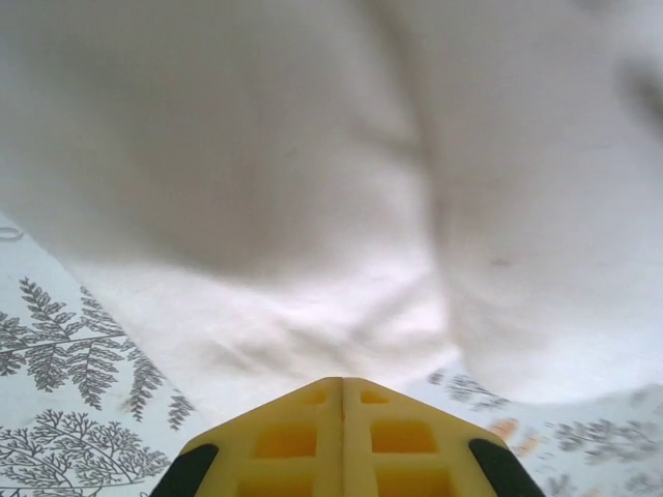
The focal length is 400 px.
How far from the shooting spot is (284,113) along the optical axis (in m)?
0.101

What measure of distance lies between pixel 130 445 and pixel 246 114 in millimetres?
115

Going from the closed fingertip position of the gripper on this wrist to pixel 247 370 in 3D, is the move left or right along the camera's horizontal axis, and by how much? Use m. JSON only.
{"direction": "left", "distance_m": 0.031}

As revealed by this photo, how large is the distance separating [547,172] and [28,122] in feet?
0.469

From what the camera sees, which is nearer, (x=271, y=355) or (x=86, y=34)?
(x=86, y=34)

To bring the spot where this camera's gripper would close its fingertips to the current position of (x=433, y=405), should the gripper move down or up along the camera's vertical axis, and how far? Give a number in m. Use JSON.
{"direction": "down", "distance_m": 0.031}

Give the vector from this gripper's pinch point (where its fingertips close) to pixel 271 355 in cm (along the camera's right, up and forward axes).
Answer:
(-2.3, -0.1, 4.0)

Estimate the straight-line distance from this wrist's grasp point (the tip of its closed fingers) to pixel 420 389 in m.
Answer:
0.079

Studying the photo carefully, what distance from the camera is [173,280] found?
4.41 inches

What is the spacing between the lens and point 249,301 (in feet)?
0.400

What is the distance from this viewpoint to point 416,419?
71 millimetres

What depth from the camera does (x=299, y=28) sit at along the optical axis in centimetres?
9.3

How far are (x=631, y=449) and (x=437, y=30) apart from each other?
27.4cm

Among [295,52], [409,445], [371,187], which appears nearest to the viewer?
[409,445]

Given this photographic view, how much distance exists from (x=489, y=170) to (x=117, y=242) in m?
0.109

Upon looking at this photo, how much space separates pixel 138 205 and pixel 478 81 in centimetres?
9.7

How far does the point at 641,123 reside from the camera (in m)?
0.132

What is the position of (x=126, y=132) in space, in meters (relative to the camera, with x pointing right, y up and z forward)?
(-0.048, 0.027, 0.093)

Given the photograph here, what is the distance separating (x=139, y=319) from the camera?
0.375 feet

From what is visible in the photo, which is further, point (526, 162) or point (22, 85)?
point (526, 162)

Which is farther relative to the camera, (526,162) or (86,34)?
(526,162)

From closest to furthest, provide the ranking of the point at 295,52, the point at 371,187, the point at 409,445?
the point at 409,445, the point at 295,52, the point at 371,187

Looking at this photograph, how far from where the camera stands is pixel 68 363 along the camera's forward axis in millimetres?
114

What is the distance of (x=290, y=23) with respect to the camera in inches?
3.64

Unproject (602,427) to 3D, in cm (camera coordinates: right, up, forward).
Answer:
(14.7, -9.8, 22.0)

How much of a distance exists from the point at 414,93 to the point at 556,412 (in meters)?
0.178

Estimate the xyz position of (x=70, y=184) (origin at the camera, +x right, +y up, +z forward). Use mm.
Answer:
(-62, 15, 94)
